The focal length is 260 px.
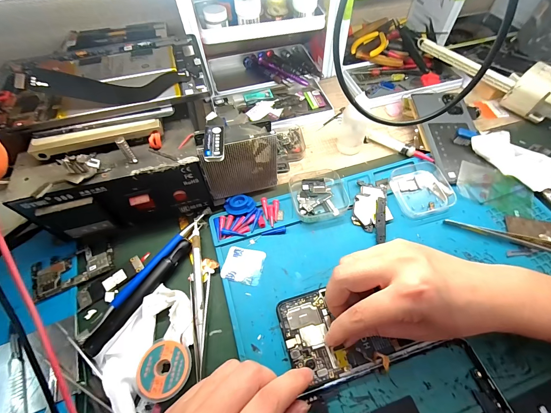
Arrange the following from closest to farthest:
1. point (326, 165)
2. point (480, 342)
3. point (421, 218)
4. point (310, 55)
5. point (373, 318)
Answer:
point (373, 318)
point (480, 342)
point (421, 218)
point (326, 165)
point (310, 55)

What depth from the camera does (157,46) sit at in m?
0.31

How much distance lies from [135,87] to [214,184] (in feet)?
0.39

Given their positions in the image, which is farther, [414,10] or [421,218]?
[414,10]

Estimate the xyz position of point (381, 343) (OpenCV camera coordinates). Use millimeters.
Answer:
(92, 120, 228)

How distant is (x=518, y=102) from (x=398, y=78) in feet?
0.57

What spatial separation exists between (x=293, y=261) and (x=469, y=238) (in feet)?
0.65

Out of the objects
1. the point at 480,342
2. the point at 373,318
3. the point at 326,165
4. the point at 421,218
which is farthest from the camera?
the point at 326,165

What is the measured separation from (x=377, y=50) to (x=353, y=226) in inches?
12.73

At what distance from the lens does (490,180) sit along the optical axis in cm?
32.0

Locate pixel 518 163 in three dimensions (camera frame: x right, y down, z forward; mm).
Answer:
(301, -53, 321)

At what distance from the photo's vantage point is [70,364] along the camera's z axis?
235mm

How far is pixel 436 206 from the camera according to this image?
308mm

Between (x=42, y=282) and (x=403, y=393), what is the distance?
1.155 feet

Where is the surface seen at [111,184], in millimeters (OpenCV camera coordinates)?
(-148, -20, 241)

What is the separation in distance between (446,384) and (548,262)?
0.18m

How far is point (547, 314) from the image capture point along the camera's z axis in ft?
0.61

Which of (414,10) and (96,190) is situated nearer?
(96,190)

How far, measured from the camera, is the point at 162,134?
0.26m

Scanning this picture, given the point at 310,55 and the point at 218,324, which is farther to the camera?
the point at 310,55

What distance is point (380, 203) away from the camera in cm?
30.2

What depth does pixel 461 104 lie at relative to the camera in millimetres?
381

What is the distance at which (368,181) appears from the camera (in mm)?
326
